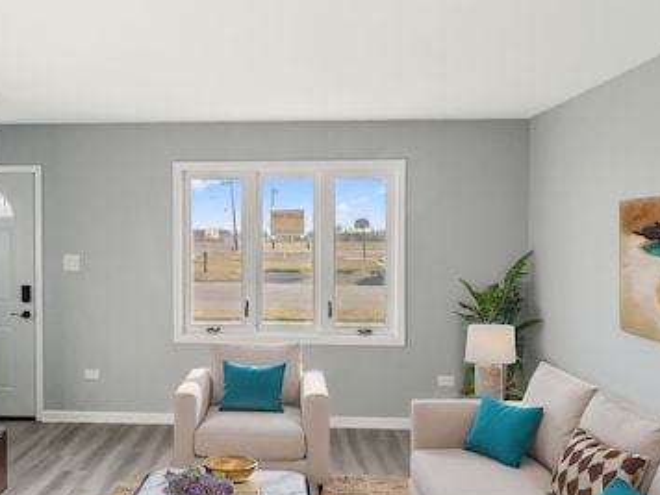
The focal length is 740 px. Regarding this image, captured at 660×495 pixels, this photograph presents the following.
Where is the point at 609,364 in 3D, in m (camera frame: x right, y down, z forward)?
(1.69, 0.72, 4.68)

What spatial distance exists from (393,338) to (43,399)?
120 inches

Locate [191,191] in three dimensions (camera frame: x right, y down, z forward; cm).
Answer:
(-118, -47, 624)

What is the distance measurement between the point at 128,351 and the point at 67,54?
2955 millimetres

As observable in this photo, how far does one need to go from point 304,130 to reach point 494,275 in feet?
6.42

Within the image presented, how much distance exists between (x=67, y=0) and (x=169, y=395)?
152 inches

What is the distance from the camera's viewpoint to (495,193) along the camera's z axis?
6.25 m

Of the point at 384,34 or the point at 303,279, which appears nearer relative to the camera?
the point at 384,34

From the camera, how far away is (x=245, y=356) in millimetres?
5114

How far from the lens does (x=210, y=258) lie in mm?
6245

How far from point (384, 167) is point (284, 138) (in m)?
0.87

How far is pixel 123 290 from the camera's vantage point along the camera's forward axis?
6.09 m

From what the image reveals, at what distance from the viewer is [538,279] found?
6.02 metres

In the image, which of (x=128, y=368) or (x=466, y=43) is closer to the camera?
(x=466, y=43)

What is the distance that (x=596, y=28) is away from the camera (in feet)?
11.9

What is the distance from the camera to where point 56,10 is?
3124 mm

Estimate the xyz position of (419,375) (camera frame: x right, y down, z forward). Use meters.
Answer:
(0.73, 1.07, 6.19)

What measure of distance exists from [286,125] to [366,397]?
7.74 ft

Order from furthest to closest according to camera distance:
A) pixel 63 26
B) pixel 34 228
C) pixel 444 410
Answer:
pixel 34 228
pixel 444 410
pixel 63 26

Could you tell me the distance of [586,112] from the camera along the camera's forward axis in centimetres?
510

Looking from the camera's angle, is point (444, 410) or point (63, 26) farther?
point (444, 410)

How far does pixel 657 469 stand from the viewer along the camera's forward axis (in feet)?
9.84

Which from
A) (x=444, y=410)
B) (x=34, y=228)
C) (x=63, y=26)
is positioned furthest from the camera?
(x=34, y=228)
